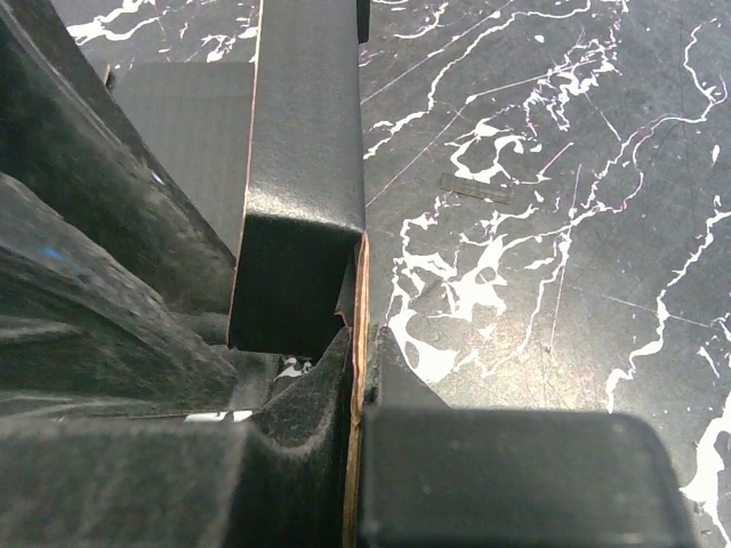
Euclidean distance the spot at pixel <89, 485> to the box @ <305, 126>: 9.0 centimetres
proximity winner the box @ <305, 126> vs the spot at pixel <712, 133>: The box @ <305, 126>
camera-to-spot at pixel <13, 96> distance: 9.4 centimetres
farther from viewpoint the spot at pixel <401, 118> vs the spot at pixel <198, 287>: The spot at pixel <401, 118>
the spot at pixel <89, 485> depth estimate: 3.2 centimetres
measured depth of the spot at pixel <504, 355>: 17.3 centimetres
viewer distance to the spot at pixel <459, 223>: 19.8 centimetres
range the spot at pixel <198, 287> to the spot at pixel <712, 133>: 23.9 centimetres
